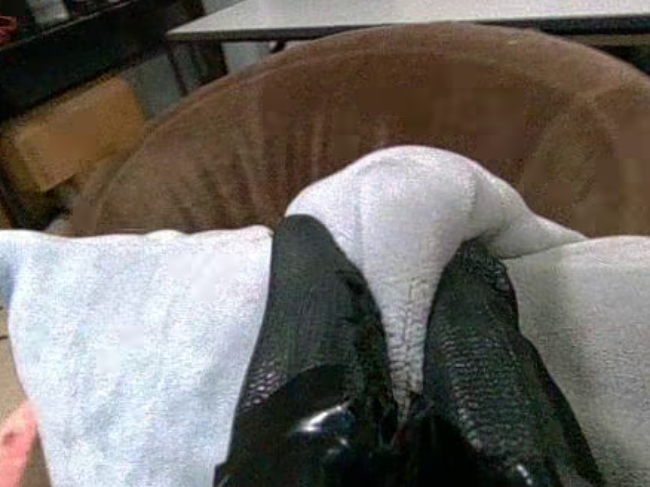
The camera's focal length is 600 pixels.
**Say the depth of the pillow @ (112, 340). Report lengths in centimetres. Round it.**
Approximately 12 cm.

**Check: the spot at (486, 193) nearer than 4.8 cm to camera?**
No.

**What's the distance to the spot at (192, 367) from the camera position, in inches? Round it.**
Approximately 4 in.

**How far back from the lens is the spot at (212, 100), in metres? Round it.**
Approximately 0.88 m.

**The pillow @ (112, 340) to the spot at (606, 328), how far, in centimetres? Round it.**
Approximately 9 cm.

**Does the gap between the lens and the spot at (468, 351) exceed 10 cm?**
No.

